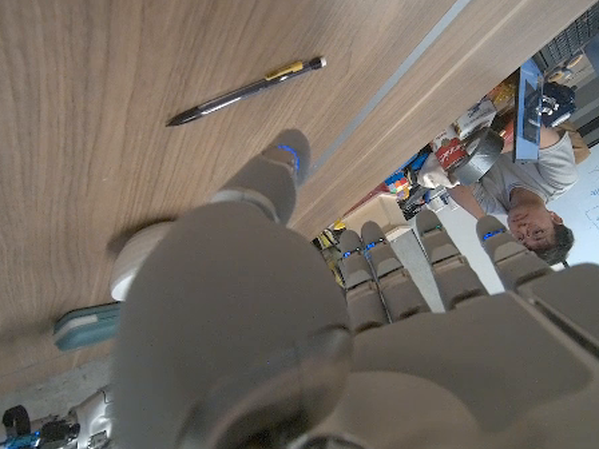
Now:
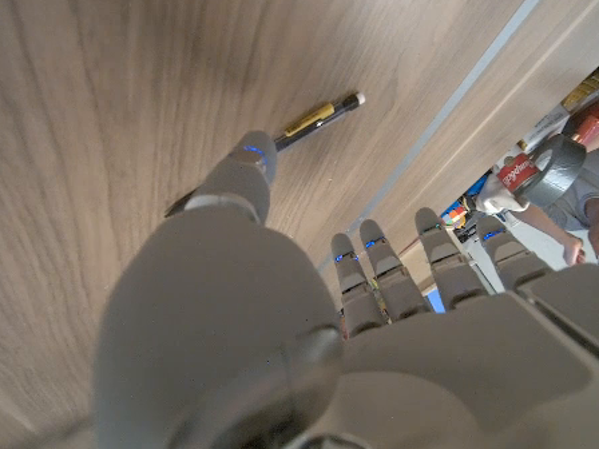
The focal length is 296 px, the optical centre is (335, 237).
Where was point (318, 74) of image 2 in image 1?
[294, 37]
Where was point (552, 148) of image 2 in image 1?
[480, 138]
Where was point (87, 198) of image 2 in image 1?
[114, 97]
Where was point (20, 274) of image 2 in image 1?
[47, 150]
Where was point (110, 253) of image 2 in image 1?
[116, 148]
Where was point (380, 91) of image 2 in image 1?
[338, 59]
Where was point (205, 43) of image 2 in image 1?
[221, 2]
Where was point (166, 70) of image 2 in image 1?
[192, 15]
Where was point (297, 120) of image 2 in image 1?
[275, 69]
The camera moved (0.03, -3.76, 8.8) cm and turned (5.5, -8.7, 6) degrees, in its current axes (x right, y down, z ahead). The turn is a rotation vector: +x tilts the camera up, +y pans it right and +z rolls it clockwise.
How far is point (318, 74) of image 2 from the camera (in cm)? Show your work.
Same point in image 1: (294, 37)
Lens distortion: small, but non-square pixels can throw off triangulation
Depth ≈ 17.8 cm
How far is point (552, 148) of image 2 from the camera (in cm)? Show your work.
Same point in image 1: (480, 138)
Lens distortion: small, but non-square pixels can throw off triangulation
Depth ≈ 58.5 cm
